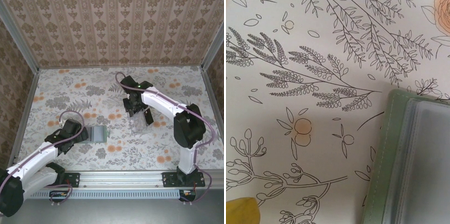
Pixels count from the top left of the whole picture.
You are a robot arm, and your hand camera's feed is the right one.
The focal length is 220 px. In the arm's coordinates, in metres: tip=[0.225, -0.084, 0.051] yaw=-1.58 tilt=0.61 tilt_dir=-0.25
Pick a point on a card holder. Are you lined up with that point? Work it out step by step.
Card holder: at (442, 177)
Going straight down, the gripper lands at: (354, 191)
Offset right in the image ~ 0.052 m
Offset up in the image ~ 0.008 m
Image right, in the arm's axes = (cos(yaw), sin(yaw)) = (cos(-1.58), sin(-1.58)) = (-0.009, -1.000)
Image up, in the arm's axes = (-sin(yaw), cos(yaw)) = (1.000, -0.009)
Move = offset right * image right + offset up * image up = 0.052 * (-0.009, -1.000) + 0.008 * (1.000, -0.009) = (0.008, -0.052) m
Target = tip + move = (0.225, -0.084) + (0.008, -0.052) = (0.233, -0.136) m
Distance to move = sqrt(0.008**2 + (-0.052)**2) = 0.053 m
Lined up (within 0.02 m)? 0.053 >= 0.02, so no
